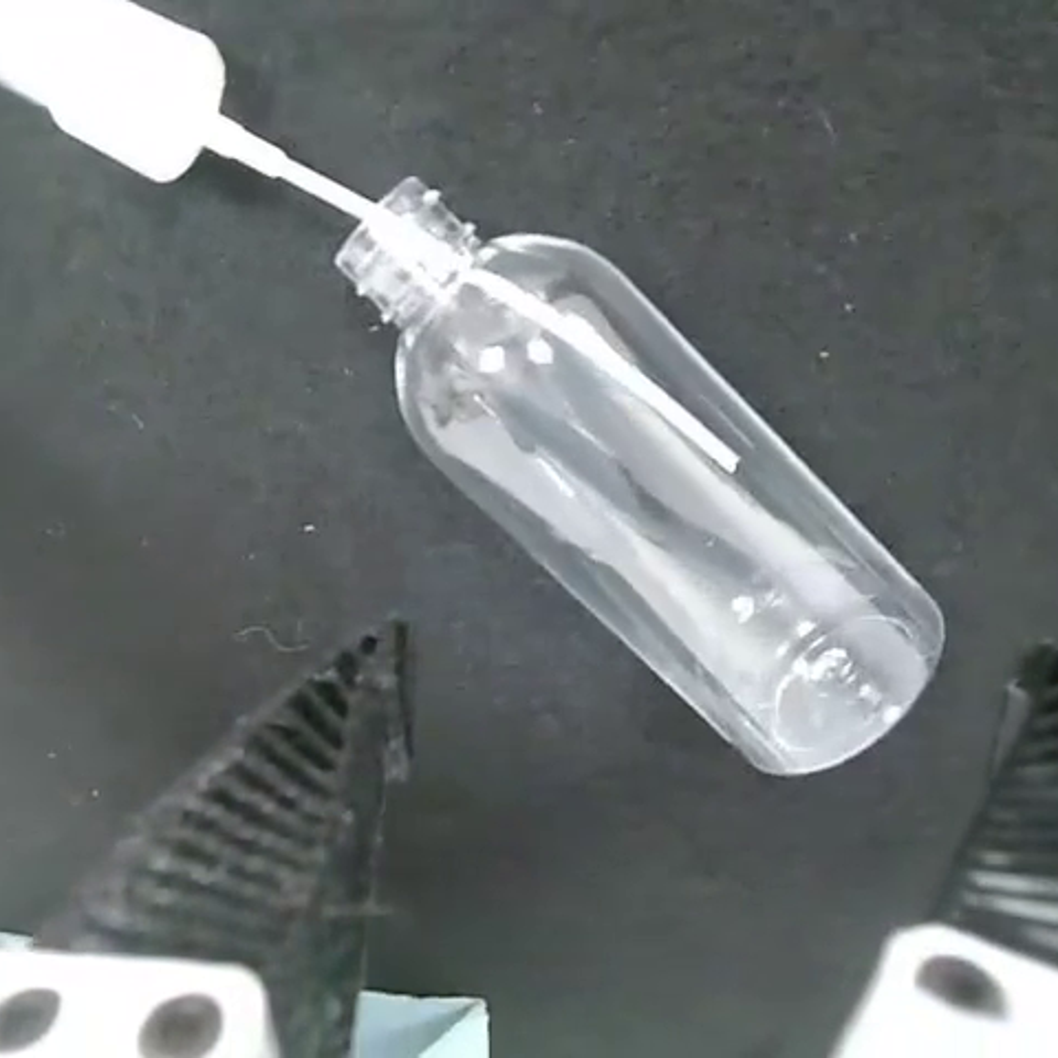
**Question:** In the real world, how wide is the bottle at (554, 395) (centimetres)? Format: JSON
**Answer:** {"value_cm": 4.9}

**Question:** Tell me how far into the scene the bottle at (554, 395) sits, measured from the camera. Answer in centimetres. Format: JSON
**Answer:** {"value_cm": 17.5}

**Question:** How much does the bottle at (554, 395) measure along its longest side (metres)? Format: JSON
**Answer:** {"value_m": 0.140}

